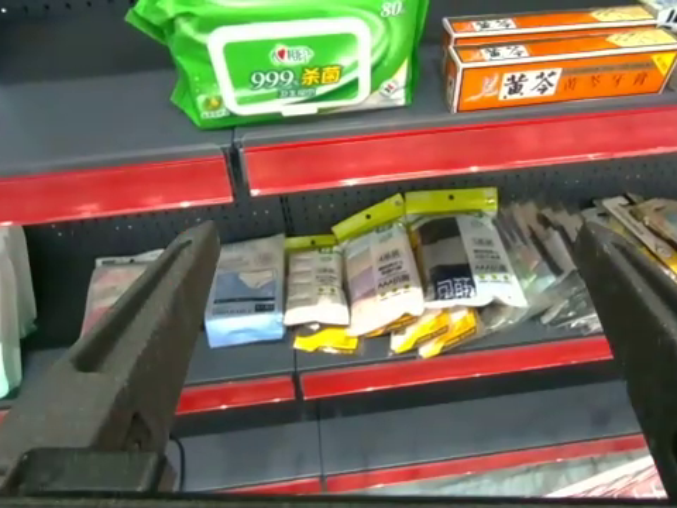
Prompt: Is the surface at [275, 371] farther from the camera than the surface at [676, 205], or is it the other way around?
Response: The surface at [676, 205].

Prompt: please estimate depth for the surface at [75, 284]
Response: 0.816 m.

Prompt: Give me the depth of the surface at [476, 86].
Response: 0.364 m.

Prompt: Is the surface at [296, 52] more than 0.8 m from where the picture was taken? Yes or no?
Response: No.

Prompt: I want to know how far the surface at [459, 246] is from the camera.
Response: 0.689 m.

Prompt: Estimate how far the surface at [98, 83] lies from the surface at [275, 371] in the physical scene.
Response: 0.435 m.

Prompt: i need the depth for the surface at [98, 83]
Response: 0.459 m.

